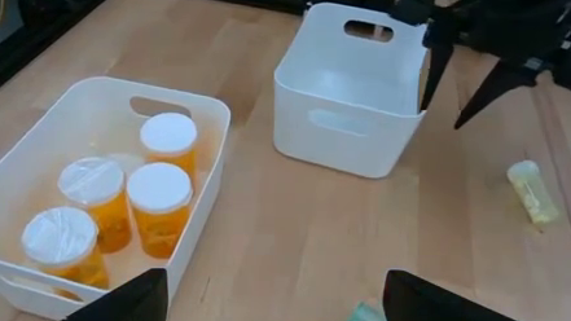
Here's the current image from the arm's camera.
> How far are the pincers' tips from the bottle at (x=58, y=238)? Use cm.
19 cm
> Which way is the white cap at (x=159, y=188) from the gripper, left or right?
Left
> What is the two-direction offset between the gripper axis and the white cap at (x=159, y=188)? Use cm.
Left by 6 cm and down by 2 cm
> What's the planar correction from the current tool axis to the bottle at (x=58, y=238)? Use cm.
Left by 12 cm and down by 4 cm
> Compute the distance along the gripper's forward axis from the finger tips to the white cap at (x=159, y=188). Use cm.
19 cm
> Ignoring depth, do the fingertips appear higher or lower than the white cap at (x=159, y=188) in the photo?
Lower
